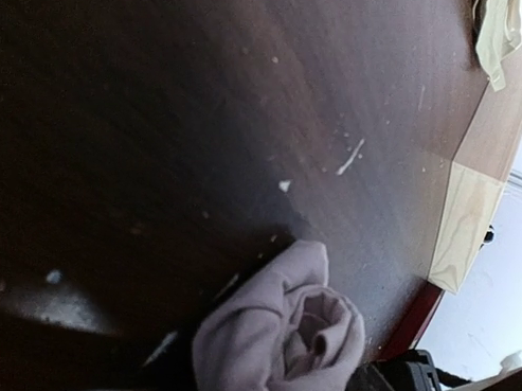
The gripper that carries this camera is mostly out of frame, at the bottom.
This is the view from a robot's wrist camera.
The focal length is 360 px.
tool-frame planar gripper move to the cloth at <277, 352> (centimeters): left by 0.1; up by 2.1
